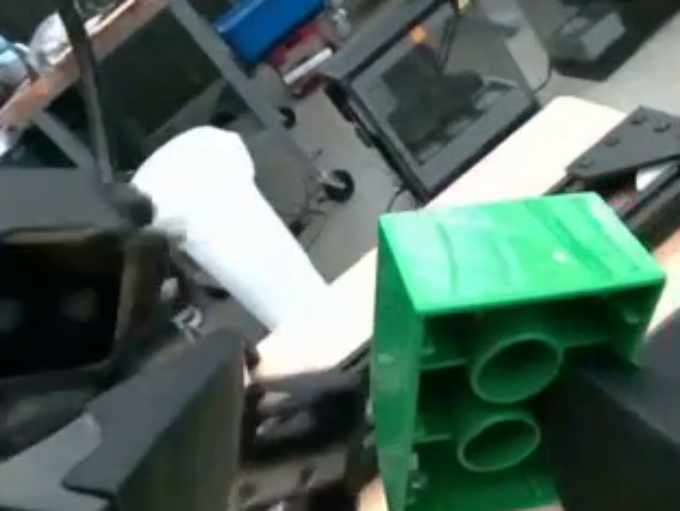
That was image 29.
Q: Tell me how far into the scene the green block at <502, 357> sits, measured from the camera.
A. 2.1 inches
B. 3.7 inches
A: B
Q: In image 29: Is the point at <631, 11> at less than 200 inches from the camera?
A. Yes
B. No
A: A
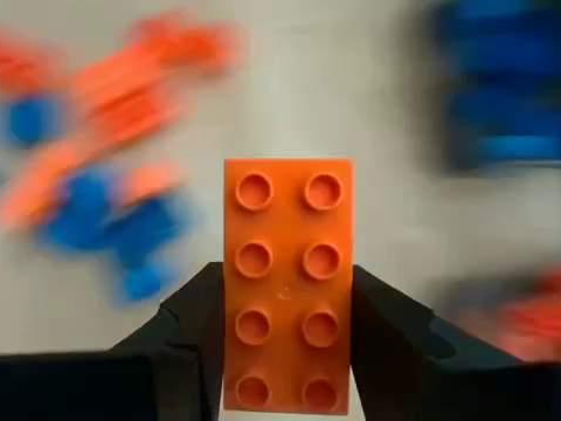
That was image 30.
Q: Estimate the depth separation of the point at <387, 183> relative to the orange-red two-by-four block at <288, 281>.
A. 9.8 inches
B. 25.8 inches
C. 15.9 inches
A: A
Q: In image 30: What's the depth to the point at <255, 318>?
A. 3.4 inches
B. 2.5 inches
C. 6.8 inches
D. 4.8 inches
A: A
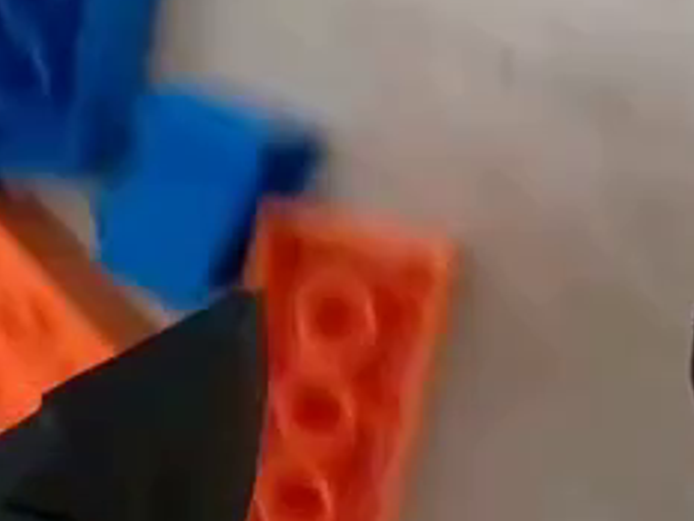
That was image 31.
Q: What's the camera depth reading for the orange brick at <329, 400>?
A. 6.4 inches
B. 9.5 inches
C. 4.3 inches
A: A
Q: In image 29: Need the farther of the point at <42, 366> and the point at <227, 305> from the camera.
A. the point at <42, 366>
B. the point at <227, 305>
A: B
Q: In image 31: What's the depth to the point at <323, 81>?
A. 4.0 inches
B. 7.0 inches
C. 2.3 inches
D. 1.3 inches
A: B
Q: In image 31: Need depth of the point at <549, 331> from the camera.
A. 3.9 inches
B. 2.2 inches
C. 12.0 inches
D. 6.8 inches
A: D
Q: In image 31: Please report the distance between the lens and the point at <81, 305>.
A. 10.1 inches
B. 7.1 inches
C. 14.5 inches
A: B
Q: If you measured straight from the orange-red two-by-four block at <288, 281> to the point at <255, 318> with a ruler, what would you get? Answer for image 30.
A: 0.5 inches
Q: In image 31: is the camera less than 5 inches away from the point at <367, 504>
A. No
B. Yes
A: A
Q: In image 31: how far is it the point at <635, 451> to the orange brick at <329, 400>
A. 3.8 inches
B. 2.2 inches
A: B
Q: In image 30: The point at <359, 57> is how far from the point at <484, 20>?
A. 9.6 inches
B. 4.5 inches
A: B
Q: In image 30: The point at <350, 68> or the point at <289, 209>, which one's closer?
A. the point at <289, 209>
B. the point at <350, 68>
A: A
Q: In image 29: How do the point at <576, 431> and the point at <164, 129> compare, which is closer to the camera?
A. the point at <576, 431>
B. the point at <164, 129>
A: A
